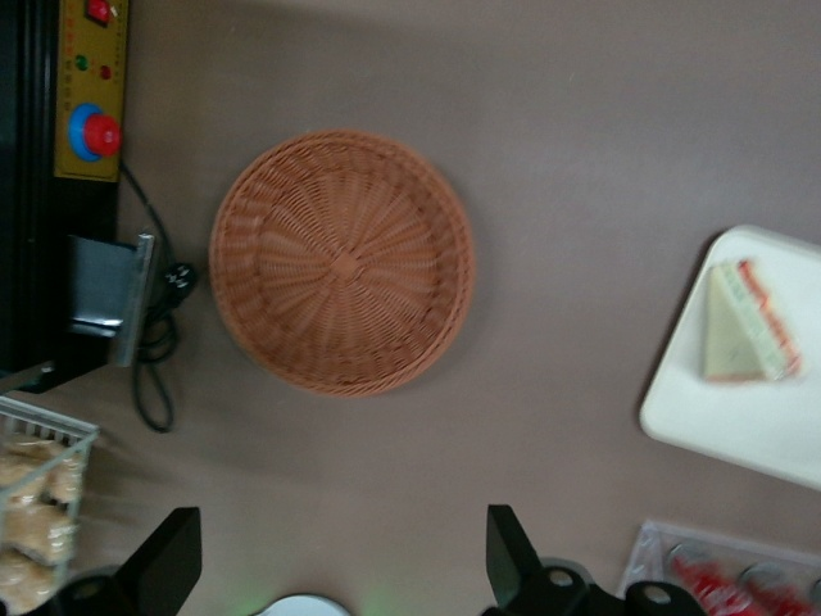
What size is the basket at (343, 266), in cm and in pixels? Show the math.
Actual span ≈ 29.3 cm
Opposite edges: (342, 131), (342, 395)
Apparent span = 395 − 131 = 264 px
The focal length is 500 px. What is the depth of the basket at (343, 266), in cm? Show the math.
Depth = focal length × actual span / apparent span = 500 × 29.3 / 264 = 55.5 cm
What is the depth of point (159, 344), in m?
0.63
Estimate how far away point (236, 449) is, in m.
0.66
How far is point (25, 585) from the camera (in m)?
0.68
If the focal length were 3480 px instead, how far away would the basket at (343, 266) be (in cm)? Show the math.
Depth = focal length × actual span / apparent span = 3480 × 29.3 / 264 = 386.2 cm
